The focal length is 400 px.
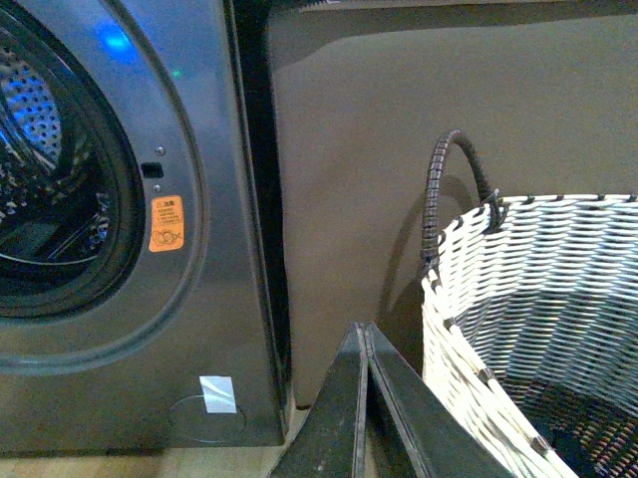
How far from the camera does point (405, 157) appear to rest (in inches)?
15.14

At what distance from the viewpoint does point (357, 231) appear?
0.429 metres

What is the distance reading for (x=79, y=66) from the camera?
13.02 inches

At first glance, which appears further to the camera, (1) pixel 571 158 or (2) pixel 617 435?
(2) pixel 617 435

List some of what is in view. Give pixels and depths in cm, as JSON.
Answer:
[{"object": "white woven basket", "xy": [538, 318], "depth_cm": 47.8}]

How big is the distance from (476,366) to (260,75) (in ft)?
1.008

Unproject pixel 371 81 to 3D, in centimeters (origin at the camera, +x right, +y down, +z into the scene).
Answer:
(4.6, -14.4, 35.0)

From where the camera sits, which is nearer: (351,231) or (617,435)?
(351,231)

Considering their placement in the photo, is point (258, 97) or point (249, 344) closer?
point (258, 97)

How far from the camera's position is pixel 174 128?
1.164 feet

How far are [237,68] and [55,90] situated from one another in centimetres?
16.7

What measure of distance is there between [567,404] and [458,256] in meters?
0.338

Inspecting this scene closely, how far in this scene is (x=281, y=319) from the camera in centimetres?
52.3

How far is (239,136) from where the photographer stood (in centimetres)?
35.9

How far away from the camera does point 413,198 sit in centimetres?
40.7

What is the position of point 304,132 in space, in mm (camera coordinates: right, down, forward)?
(-14, -106, 377)

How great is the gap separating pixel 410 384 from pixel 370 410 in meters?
0.015

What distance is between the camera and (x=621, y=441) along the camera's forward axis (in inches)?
19.59
